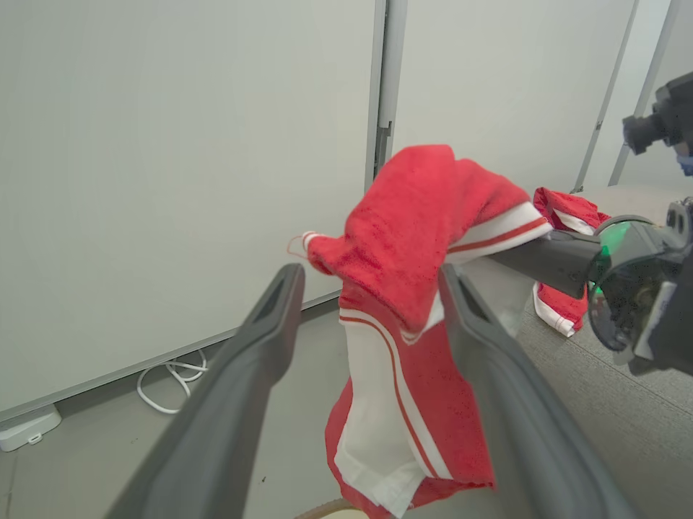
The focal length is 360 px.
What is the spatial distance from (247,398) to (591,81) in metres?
1.526

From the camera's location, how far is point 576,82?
1.078 meters

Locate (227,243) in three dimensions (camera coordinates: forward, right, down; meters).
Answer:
(0.703, -0.228, -0.032)

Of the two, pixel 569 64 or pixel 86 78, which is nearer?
pixel 86 78

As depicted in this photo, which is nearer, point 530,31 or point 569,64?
point 530,31

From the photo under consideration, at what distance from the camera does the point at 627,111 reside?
45.26 inches

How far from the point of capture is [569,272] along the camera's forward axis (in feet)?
0.488

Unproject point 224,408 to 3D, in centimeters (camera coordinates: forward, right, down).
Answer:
(6.6, -2.2, 2.7)

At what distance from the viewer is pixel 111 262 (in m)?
0.608

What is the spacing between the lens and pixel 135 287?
0.647 metres

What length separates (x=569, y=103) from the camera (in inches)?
43.84

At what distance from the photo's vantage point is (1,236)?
1.689ft

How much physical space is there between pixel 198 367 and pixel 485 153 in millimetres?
932

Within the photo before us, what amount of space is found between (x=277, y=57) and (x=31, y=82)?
1.113 feet

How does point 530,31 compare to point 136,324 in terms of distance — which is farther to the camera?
point 530,31

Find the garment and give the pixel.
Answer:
(412,231)

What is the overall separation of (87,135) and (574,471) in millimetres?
648

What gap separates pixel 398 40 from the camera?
697mm
